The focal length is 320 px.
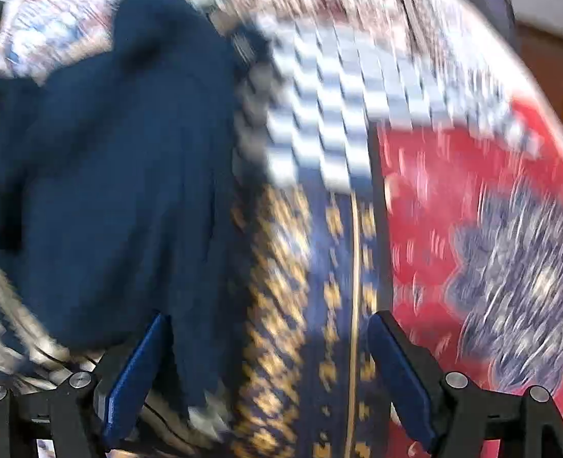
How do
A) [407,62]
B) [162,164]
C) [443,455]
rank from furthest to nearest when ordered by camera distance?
[407,62] → [162,164] → [443,455]

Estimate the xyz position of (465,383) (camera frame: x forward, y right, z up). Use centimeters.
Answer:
(6.7, 5.0, -4.1)

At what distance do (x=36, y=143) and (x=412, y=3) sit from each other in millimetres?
356

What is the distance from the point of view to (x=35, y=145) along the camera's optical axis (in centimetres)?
12.3

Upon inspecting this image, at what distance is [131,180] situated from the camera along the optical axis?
120 mm

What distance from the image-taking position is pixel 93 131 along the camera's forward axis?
130mm

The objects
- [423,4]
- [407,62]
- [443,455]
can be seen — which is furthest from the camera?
[423,4]

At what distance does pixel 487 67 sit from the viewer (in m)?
0.218

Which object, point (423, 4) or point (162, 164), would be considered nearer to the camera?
point (162, 164)

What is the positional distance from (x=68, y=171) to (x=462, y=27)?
0.363m

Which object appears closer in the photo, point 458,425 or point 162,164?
point 458,425

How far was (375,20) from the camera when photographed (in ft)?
0.817

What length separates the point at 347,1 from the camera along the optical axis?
0.843 feet

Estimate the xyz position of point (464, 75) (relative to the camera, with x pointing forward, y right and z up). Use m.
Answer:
(0.188, 0.139, 0.116)

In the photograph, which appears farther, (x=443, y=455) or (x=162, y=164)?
(x=162, y=164)

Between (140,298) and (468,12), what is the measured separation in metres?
0.413

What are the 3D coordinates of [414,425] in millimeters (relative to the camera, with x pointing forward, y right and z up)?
(66, 36, -51)

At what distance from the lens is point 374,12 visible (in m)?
0.252

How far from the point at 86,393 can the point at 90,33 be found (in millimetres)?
472

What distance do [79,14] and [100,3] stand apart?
0.035 metres

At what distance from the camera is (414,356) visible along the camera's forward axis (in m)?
0.082

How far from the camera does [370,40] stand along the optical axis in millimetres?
195
